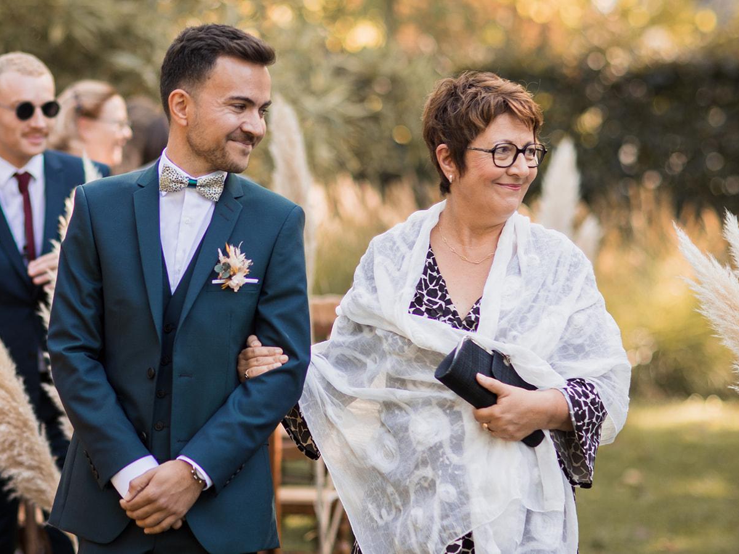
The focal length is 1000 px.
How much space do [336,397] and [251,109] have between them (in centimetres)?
86

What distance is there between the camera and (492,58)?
38.4 ft

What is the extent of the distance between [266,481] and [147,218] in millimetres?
769

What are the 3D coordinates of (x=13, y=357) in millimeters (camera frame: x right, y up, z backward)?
(-1453, -331, -4061)

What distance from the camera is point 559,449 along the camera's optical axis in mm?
2751

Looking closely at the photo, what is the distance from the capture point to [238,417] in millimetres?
2521

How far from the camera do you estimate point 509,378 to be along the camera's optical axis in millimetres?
2659

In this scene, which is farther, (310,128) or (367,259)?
(310,128)

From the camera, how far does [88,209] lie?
2.64 m

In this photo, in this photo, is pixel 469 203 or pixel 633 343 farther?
pixel 633 343

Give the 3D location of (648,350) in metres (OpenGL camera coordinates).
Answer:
(2.45, -0.64, -8.74)

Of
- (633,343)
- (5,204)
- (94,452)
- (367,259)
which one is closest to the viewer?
(94,452)

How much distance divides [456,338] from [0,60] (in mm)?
2588

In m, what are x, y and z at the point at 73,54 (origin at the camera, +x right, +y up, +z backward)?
(-2.78, 2.09, -9.36)

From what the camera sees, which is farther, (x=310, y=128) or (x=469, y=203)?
(x=310, y=128)

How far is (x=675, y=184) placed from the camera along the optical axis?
36.1ft

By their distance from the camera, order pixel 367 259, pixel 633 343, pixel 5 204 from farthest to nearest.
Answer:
pixel 633 343 > pixel 5 204 > pixel 367 259

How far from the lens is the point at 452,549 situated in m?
2.67

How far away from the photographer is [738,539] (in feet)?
18.1

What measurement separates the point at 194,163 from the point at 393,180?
8841 mm

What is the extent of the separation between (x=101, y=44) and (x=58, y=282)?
721cm

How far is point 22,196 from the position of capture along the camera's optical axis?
4.13m

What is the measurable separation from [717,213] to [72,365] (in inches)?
361
